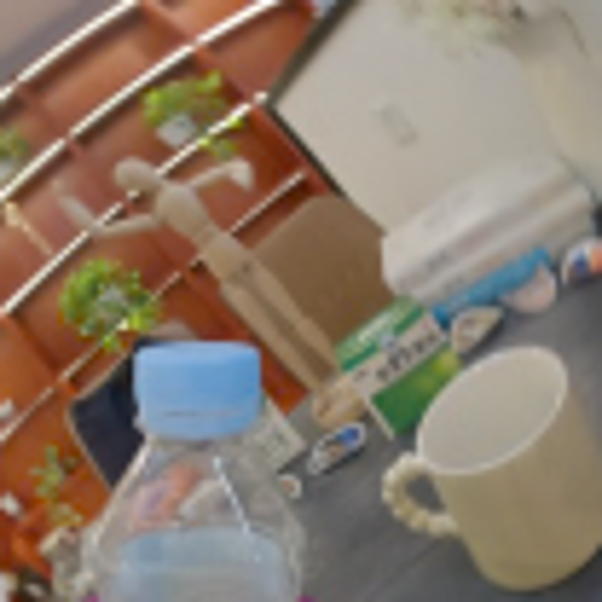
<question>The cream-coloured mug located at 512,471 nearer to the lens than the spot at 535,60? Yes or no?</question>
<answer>Yes</answer>
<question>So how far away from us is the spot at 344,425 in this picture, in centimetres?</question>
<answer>Approximately 46.5 centimetres</answer>
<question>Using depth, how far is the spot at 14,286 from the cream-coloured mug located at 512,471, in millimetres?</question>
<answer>Approximately 2507 millimetres</answer>
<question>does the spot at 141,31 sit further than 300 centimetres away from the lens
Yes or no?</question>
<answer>No</answer>
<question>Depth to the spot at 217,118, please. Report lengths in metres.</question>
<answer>Approximately 2.276 metres</answer>
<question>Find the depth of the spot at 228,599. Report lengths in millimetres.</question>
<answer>Approximately 86 millimetres</answer>
